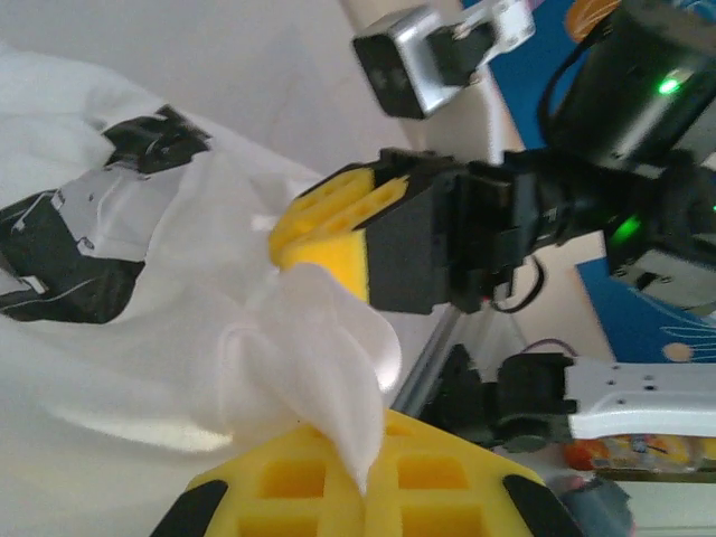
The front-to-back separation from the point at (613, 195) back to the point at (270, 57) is 212 millimetres.
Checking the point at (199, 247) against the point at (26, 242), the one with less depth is the point at (26, 242).
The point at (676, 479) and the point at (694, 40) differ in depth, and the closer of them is the point at (694, 40).
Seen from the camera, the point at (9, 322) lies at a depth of 224 millimetres.
